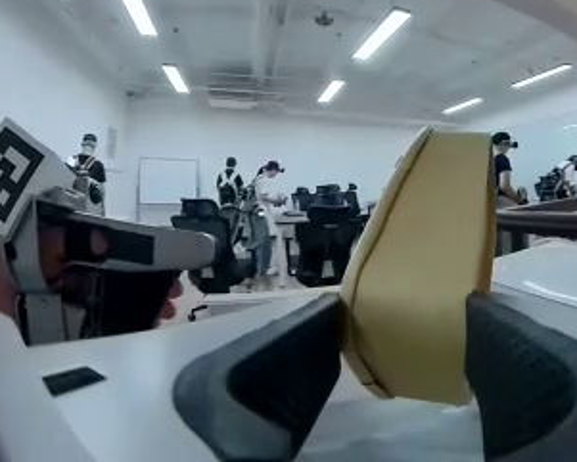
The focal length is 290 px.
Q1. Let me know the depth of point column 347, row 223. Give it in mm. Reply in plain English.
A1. From where the picture was taken, point column 347, row 223 is about 2227 millimeters away.

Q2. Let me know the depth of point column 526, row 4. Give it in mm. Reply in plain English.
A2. From where the picture was taken, point column 526, row 4 is about 890 millimeters away.

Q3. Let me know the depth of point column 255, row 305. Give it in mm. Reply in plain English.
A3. From where the picture was taken, point column 255, row 305 is about 408 millimeters away.

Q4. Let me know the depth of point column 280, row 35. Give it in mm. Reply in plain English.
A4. From where the picture was taken, point column 280, row 35 is about 3877 millimeters away.

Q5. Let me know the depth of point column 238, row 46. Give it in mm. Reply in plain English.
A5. From where the picture was taken, point column 238, row 46 is about 4368 millimeters away.

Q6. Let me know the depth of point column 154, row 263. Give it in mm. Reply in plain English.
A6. From where the picture was taken, point column 154, row 263 is about 231 millimeters away.

